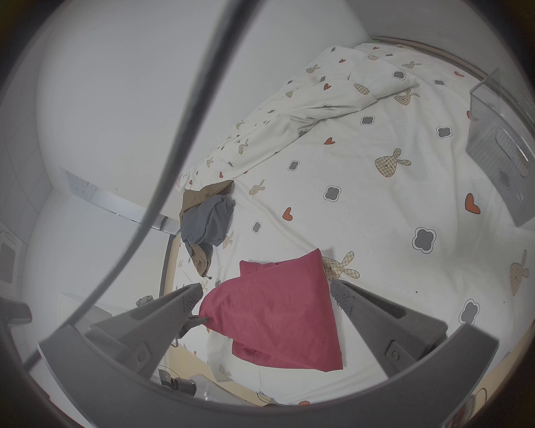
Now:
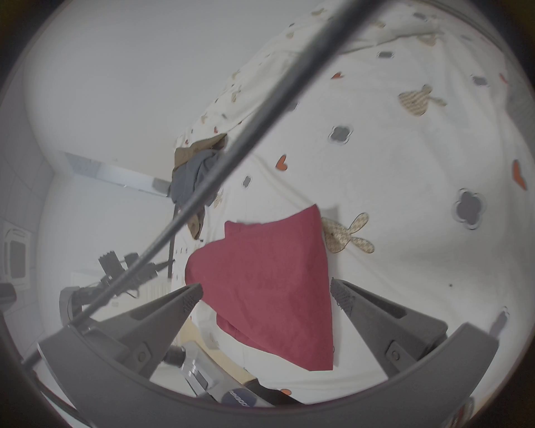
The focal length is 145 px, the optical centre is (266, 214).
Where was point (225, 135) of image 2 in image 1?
[231, 182]
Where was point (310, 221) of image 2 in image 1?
[315, 260]
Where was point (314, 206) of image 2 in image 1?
[317, 249]
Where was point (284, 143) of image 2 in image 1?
[288, 198]
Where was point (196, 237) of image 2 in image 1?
[203, 275]
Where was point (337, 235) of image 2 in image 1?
[333, 268]
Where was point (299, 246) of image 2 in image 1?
[309, 278]
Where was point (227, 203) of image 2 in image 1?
[238, 245]
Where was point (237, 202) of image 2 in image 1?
[248, 244]
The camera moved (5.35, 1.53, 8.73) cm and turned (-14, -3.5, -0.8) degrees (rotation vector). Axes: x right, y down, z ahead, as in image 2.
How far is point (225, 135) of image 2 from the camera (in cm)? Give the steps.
In image 1: (231, 182)
Lens distortion: too large to triangulate
Depth: about 60.7 cm
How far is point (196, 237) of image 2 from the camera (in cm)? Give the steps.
In image 1: (203, 275)
Lens distortion: too large to triangulate
Depth: about 59.7 cm
